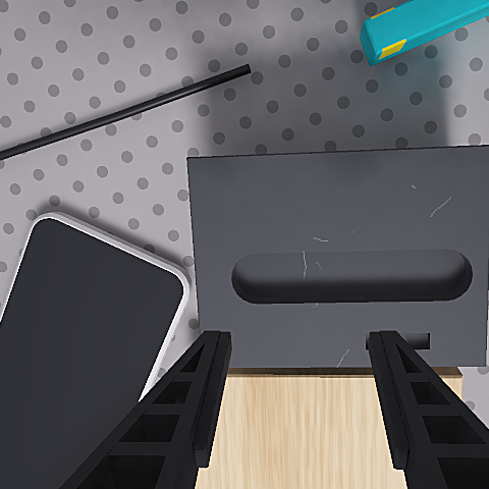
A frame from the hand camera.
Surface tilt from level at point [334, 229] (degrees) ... 0
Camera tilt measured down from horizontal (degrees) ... 76
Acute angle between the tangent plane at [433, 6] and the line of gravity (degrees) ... 90
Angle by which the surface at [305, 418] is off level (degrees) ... 0
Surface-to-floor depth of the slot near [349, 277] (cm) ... 0.7
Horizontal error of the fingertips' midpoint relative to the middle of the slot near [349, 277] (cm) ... 1.4
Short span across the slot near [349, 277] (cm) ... 1.7
